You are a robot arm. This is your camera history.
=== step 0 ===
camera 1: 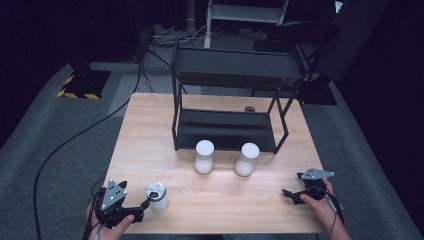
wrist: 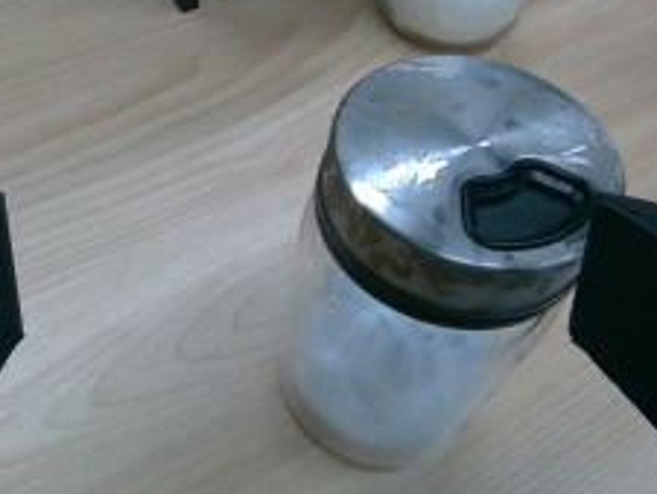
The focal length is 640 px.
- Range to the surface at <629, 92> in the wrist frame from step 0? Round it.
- about 30 cm
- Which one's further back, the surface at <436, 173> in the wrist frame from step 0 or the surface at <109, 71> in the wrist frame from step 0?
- the surface at <109, 71> in the wrist frame from step 0
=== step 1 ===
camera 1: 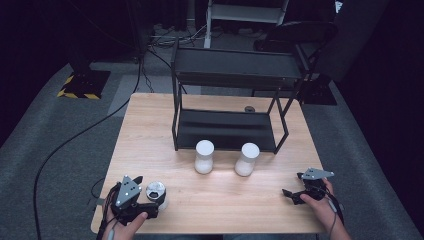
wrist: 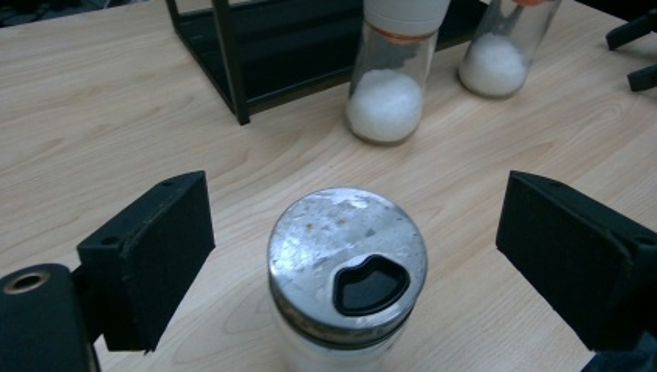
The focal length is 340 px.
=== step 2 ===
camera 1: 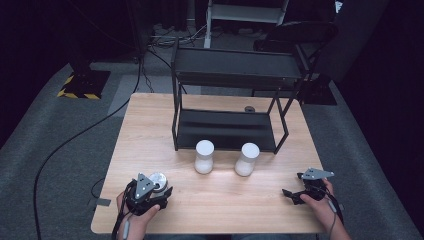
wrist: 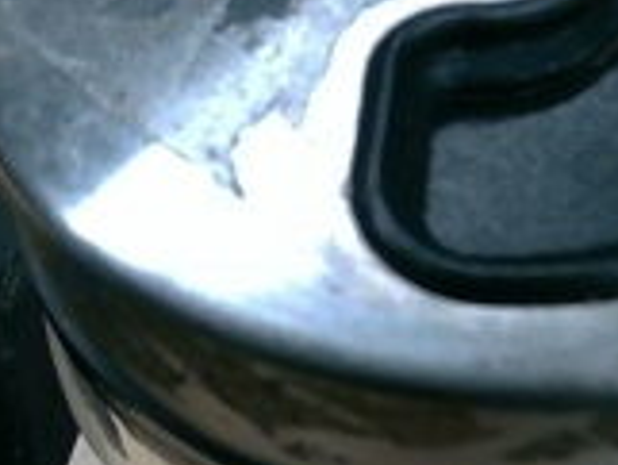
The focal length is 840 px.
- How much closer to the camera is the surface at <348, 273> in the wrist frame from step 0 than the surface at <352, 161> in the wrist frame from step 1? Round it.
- 16 cm
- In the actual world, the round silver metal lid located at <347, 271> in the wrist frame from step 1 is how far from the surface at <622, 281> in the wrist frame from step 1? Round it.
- about 6 cm
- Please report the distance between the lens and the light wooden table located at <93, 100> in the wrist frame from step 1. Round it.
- about 31 cm
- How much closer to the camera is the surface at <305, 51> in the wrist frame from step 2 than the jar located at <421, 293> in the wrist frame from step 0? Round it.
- 5 cm
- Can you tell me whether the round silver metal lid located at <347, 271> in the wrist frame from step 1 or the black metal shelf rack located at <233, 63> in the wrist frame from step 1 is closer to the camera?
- the round silver metal lid
